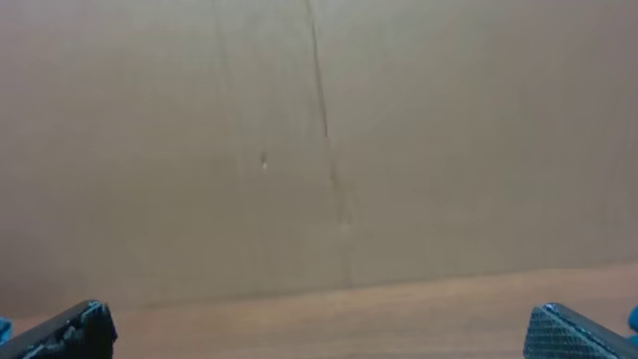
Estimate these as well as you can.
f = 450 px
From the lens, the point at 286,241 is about 0.681m away.
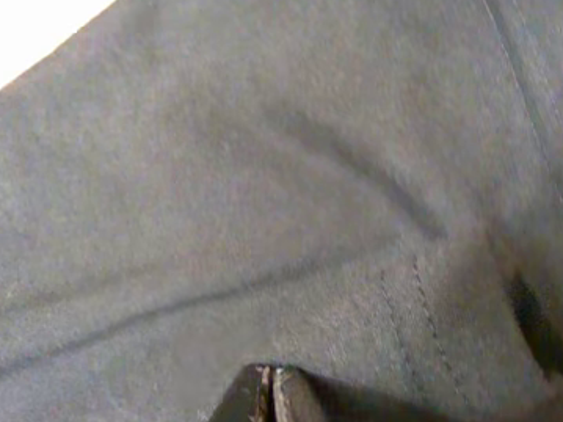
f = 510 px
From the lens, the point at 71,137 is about 0.194m away.
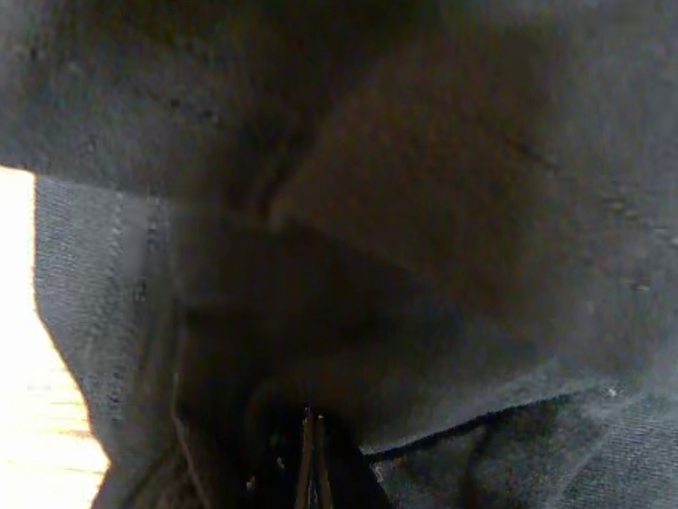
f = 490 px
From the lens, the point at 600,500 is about 0.099m away.
